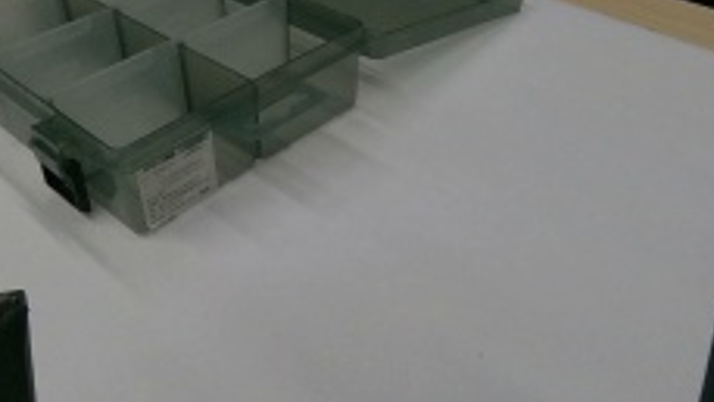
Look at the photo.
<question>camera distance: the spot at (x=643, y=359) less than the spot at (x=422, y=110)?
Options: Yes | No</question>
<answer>Yes</answer>
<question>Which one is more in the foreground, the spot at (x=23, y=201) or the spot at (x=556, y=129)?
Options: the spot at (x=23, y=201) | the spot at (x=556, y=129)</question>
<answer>the spot at (x=23, y=201)</answer>
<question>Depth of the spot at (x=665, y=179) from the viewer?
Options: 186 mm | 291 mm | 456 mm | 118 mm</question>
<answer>291 mm</answer>
